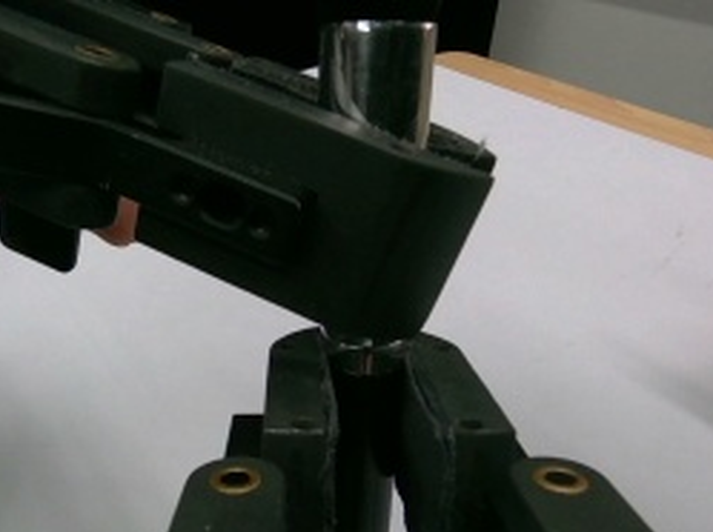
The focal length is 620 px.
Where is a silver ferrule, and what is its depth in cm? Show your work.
Pixel: (376, 52)
Edge pixels: (322, 84), (430, 84)
Apparent size = 430 - 322 = 108 px
Physical size ≈ 1.3 cm
Depth = focal length × physical size / apparent size = 620 × 1.3 / 108 = 7.5 cm
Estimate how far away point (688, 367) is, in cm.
26.4
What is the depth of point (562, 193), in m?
0.38
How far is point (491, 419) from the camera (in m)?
0.08
